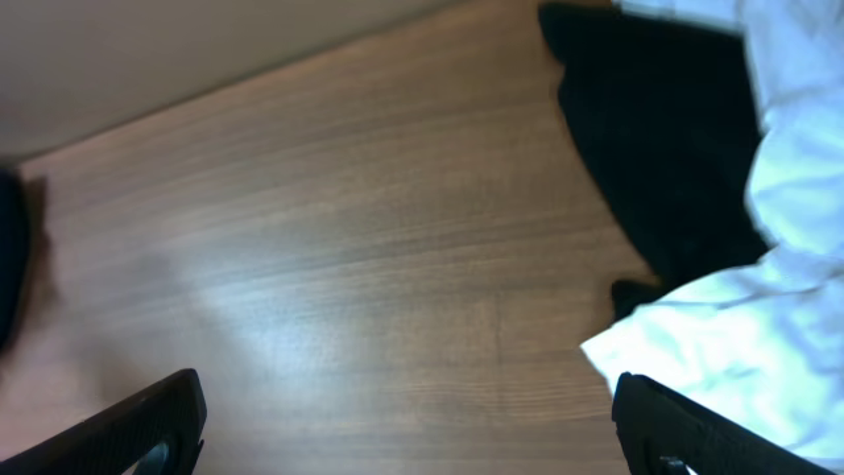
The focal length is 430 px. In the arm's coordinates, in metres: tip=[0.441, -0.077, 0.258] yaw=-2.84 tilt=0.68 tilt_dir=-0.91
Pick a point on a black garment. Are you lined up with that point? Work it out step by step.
Black garment: pixel (654, 87)
Spot straight below the gripper: (508, 344)
Gap right in the picture ~ 0.119 m
Gap up in the picture ~ 0.195 m
Picture right, in the arm's axes = (cos(yaw), sin(yaw)) = (cos(-2.84), sin(-2.84)) = (-0.955, -0.297)
Picture up, in the arm's axes = (-sin(yaw), cos(yaw)) = (0.297, -0.955)
Move = gap right * picture right + gap up * picture up = 0.119 * (-0.955, -0.297) + 0.195 * (0.297, -0.955) = (-0.056, -0.222) m
New position = tip + move = (0.441, -0.077) + (-0.056, -0.222) = (0.385, -0.299) m
Length of the move = sqrt((-0.056)**2 + (-0.222)**2) = 0.229 m
Lined up (within 0.02 m)? 0.229 >= 0.02, so no
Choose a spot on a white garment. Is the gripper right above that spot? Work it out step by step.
White garment: pixel (736, 341)
Spot straight below the gripper: (508, 344)
Gap right in the picture ~ 0.148 m
Gap up in the picture ~ 0.006 m
Picture right, in the arm's axes = (cos(yaw), sin(yaw)) = (cos(-2.84), sin(-2.84)) = (-0.955, -0.297)
Picture up, in the arm's axes = (-sin(yaw), cos(yaw)) = (0.297, -0.955)
Move = gap right * picture right + gap up * picture up = 0.148 * (-0.955, -0.297) + 0.006 * (0.297, -0.955) = (-0.140, -0.050) m
New position = tip + move = (0.441, -0.077) + (-0.140, -0.050) = (0.301, -0.127) m
Length of the move = sqrt((-0.140)**2 + (-0.050)**2) = 0.149 m
Lined up (within 0.02 m)? 0.149 >= 0.02, so no
